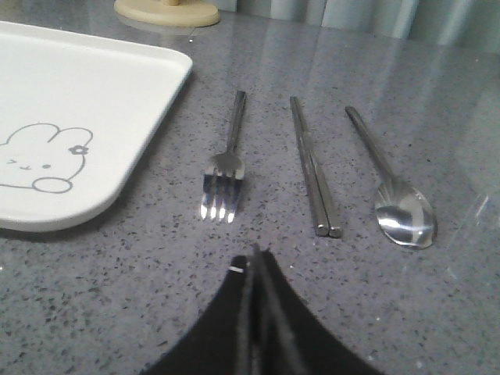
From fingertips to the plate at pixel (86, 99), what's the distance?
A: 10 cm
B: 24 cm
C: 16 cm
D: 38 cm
B
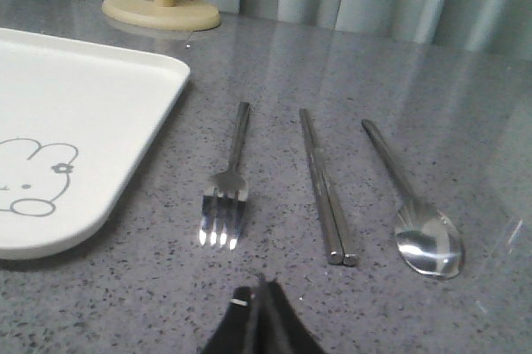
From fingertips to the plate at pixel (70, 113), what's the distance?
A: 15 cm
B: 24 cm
B
